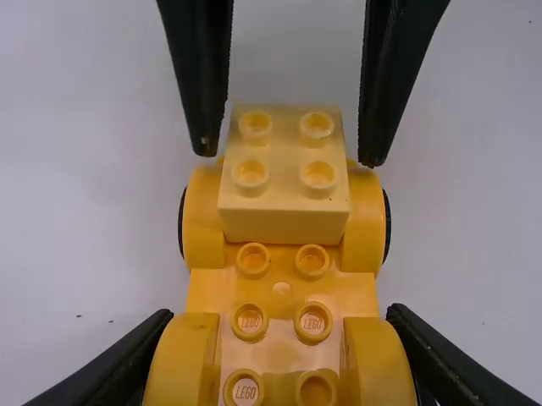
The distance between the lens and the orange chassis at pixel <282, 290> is 9 cm.
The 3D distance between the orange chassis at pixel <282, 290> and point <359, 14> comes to 18 cm.
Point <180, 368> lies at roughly 7 cm from the camera.
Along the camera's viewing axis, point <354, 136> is 15 cm out.
